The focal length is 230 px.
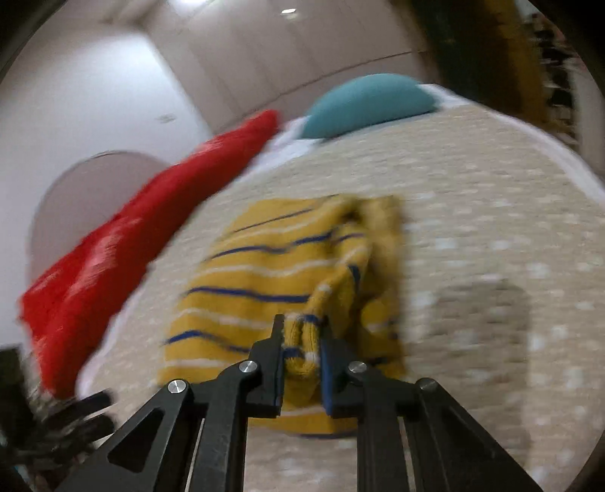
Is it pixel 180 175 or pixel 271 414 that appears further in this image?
pixel 180 175

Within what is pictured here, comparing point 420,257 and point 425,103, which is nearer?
point 420,257

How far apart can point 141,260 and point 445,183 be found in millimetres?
676

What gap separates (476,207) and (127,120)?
2.19 metres

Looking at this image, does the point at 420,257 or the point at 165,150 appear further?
the point at 165,150

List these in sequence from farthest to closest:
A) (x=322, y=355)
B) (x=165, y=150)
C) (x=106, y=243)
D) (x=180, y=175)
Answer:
(x=165, y=150) > (x=180, y=175) > (x=106, y=243) > (x=322, y=355)

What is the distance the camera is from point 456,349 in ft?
0.40

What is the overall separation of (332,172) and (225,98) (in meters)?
2.11

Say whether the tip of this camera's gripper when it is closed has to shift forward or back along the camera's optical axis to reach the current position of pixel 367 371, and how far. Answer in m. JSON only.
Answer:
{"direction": "back", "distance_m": 0.055}

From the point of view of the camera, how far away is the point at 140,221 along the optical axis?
52.5 cm

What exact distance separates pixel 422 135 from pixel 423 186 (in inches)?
7.61

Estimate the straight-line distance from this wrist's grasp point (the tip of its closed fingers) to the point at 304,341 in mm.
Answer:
29

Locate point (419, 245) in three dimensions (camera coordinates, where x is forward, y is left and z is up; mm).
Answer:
(200, -115, 14)

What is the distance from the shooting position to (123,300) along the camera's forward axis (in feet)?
1.57

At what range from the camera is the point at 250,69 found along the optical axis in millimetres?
1527

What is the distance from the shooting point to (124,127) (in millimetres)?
1237

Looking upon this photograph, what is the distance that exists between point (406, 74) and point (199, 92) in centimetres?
194.2

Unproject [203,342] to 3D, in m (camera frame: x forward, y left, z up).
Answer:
(0.154, 0.070, -0.060)

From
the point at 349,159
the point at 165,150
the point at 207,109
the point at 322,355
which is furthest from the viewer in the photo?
the point at 207,109

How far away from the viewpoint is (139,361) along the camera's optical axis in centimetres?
28.8

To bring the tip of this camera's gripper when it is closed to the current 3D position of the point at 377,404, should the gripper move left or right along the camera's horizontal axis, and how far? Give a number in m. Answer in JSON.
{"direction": "right", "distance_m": 0.023}

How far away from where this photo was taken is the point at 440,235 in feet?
0.64

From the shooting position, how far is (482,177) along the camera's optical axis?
211mm

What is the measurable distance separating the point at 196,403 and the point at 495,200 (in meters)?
0.30

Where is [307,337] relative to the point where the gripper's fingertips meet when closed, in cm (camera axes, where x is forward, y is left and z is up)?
(-2.8, -0.3, 0.2)

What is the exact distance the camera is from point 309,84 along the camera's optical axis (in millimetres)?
1578

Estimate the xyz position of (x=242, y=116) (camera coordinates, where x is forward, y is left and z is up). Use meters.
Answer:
(1.910, 0.541, 1.402)
